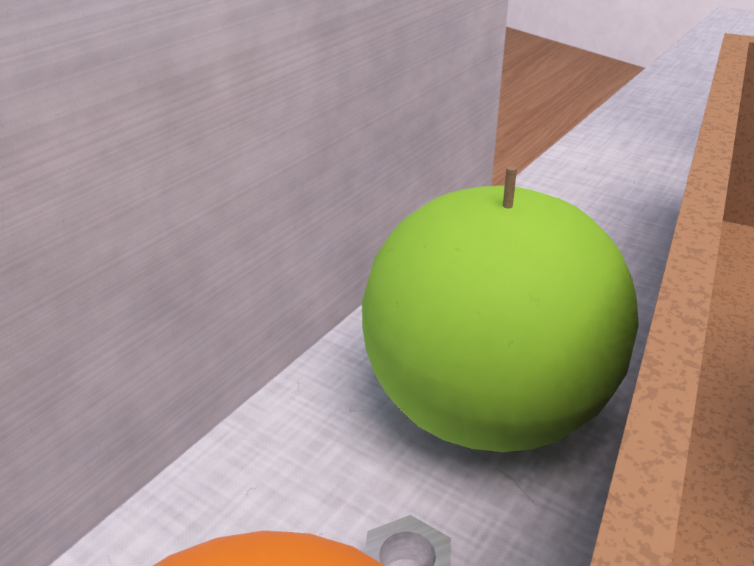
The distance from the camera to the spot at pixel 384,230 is 0.66 metres.
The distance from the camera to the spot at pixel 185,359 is 0.49 metres.
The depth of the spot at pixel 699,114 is 0.41 metres.
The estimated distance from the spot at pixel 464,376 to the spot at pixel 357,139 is 0.43 metres.
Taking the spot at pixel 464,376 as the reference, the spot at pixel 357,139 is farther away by 0.41 metres.
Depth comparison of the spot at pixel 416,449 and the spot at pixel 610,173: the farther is the spot at pixel 610,173.
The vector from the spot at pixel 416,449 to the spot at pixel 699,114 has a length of 0.30 metres.
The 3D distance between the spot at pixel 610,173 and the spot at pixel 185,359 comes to 0.30 metres.
